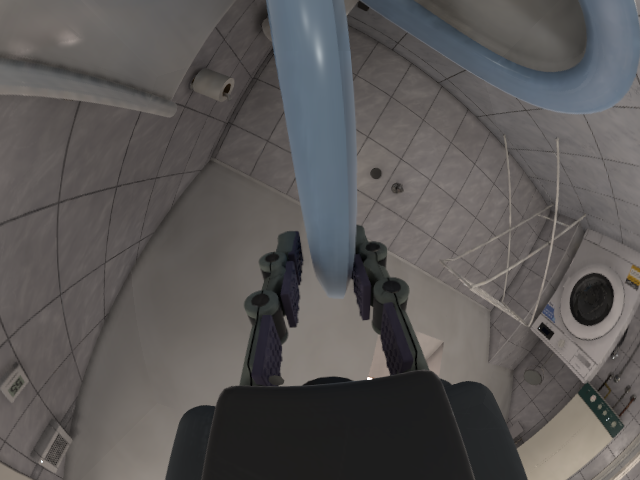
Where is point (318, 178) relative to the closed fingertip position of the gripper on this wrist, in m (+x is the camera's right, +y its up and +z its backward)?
(-0.002, 0.028, 0.074)

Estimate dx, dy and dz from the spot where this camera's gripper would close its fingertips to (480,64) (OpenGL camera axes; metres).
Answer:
(0.270, 0.308, -0.128)

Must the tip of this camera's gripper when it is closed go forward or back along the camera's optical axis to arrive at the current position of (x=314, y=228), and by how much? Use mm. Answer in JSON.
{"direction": "back", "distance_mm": 53}

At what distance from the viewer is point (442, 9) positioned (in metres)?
0.240

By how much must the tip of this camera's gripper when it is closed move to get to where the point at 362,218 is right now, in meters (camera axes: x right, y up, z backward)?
(0.214, 0.120, -1.071)

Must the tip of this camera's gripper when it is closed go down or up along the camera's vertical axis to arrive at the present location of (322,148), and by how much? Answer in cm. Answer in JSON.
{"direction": "up", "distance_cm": 3.5}

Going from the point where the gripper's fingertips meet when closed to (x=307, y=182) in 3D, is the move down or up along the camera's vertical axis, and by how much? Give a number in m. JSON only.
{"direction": "up", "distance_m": 0.029}

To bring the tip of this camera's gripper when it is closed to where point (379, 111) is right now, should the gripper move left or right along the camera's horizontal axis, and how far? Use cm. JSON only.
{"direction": "right", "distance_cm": 28.8}

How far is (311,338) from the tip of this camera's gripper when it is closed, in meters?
0.878

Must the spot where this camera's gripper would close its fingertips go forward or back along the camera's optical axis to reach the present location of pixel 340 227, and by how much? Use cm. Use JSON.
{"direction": "back", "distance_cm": 6.1}

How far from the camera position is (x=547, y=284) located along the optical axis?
1.113 m

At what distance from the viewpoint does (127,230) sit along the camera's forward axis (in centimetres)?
61.1

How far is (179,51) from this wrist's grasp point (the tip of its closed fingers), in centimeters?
37.8

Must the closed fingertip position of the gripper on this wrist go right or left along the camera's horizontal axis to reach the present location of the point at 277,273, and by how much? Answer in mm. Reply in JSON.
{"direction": "left", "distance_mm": 22}

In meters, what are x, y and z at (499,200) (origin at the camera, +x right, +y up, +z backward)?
(1.131, 0.249, -1.216)

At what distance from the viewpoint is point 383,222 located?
4.014 feet

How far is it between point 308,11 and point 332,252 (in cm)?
7.8

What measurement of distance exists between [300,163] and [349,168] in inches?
0.62

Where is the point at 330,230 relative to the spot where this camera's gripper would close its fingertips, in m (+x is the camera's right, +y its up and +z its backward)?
(0.001, 0.014, 0.059)

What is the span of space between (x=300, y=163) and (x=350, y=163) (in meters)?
0.016
